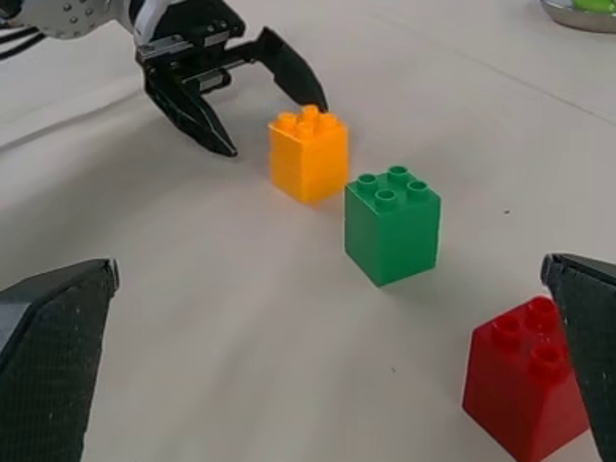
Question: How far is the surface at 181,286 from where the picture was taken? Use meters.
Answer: 0.287 metres

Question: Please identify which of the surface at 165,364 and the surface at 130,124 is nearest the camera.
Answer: The surface at 165,364

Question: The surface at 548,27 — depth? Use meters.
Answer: 0.586 metres

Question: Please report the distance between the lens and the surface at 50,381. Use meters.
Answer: 0.075 metres

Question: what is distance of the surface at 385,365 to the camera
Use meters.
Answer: 0.242 metres

